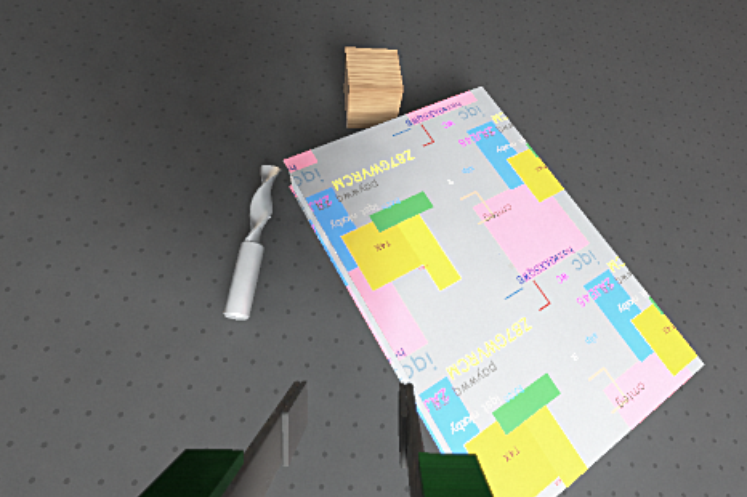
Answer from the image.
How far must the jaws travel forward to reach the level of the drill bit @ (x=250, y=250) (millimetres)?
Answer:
64 mm.
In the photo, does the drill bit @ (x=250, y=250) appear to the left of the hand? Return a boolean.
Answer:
True
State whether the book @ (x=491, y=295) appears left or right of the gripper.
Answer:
Right.
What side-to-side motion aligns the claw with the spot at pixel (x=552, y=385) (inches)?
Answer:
3.8 in to the right.
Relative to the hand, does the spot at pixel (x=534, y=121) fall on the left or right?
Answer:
Right.
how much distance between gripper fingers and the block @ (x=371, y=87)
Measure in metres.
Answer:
0.184 m.
